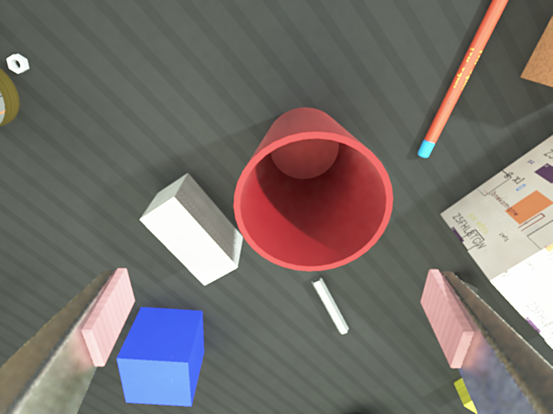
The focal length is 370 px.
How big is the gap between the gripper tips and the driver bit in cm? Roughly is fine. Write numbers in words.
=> Twenty-four centimetres
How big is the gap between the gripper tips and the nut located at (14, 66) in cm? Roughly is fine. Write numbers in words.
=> Twenty-four centimetres
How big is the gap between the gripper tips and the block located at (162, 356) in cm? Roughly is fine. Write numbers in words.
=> Twenty-four centimetres
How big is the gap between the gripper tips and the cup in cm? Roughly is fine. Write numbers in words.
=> Sixteen centimetres
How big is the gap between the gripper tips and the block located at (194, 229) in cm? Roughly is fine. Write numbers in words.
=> Sixteen centimetres
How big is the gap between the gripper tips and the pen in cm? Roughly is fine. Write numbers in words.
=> Twenty centimetres
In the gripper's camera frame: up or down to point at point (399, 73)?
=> Up
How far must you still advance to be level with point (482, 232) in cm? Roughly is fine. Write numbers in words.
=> Thirteen centimetres
